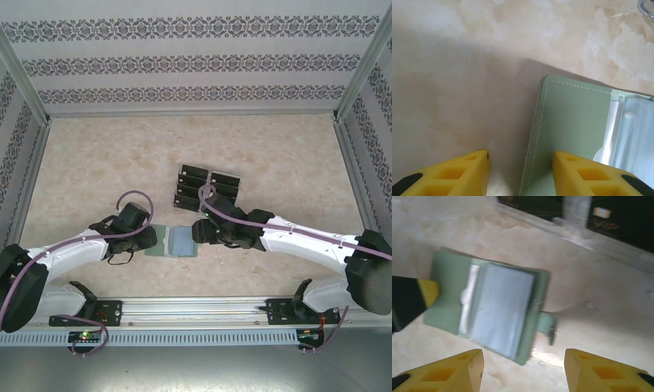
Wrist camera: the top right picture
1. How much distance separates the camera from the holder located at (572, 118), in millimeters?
98 mm
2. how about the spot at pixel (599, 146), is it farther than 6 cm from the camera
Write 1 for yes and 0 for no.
1
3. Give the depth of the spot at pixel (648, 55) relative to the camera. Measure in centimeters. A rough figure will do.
12 cm
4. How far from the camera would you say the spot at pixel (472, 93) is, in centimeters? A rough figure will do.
9 cm
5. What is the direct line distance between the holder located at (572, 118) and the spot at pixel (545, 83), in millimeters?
28 mm
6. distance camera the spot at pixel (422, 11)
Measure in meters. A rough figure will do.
0.08 m
